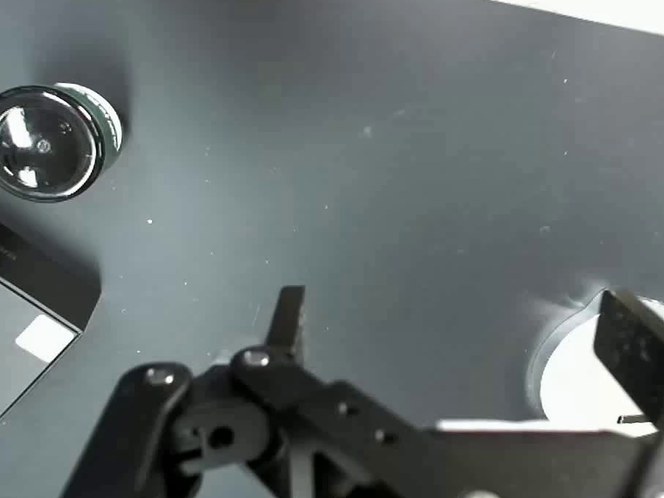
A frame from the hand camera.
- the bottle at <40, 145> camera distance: 29.7 cm
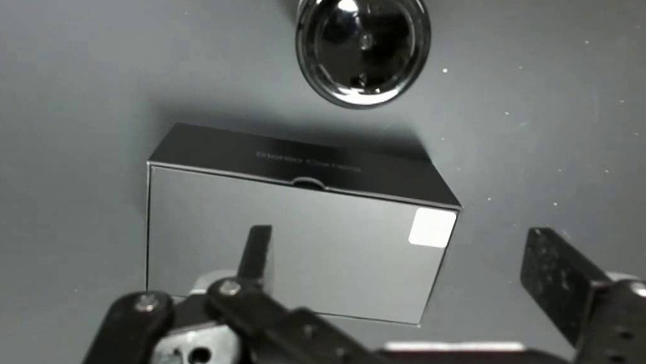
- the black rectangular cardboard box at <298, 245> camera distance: 30.4 cm
